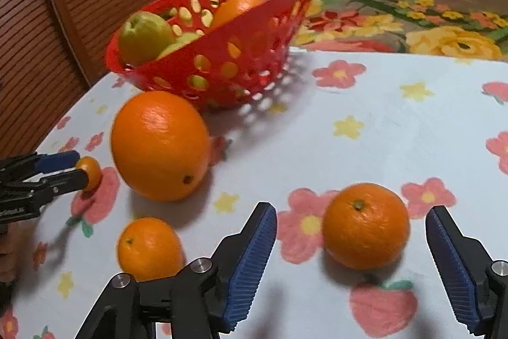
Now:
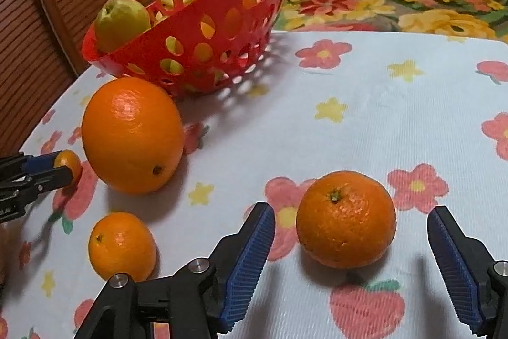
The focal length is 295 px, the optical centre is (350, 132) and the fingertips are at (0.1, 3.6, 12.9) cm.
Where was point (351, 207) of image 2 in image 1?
[373, 214]
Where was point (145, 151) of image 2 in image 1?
[176, 161]
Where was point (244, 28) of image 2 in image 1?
[267, 50]
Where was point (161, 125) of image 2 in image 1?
[191, 138]
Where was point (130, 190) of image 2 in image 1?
[159, 198]
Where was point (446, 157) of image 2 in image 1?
[453, 172]
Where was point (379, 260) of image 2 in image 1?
[394, 263]
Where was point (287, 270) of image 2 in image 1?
[308, 271]
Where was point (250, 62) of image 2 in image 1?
[269, 80]
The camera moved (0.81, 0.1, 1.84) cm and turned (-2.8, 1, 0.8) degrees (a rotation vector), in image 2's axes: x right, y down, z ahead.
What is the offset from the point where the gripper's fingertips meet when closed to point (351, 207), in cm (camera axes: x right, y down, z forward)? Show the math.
Match in image 1: (373, 214)
Lens distortion: small
With the camera's turn undone = (373, 214) rotated by (2.8, -1, -0.8) degrees = (369, 198)
Shift in x = 369 - 351 = 18 px
Pixels from centre = 369 - 350 = 19 px
Depth = (focal length × move right - pixels from centre × move ahead) / shift = (295 × 0.81 - 19 × 1.84) / 18 = (238.95 - 34.96) / 18 = 203.99 / 18 = 11.3 cm
Right of the camera = (x - centre x) × depth / focal length = (351 - 350) × 11.3 / 295 = 0.0 cm
Down from the camera = (y - centre y) × depth / focal length = (207 - 132) × 11.3 / 295 = 2.9 cm
From the fingertips = (right, down, depth) - fingertips = (0.0, 2.9, 11.3) - (0.1, 3.6, 12.9) = (-0.1, -0.7, -1.6) cm
Between the fingers? maybe
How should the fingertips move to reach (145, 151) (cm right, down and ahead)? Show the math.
Match in image 1: (176, 161)
Lens distortion: too large to triangulate
Depth ≈ 14.3 cm
Right of the camera ≈ -12.1 cm
Down from the camera ≈ 1.1 cm
From the fingertips = (right, down, depth) - fingertips = (-12.1, 1.1, 14.3) - (0.1, 3.6, 12.9) = (-12.2, -2.5, 1.4) cm
Between the fingers? no
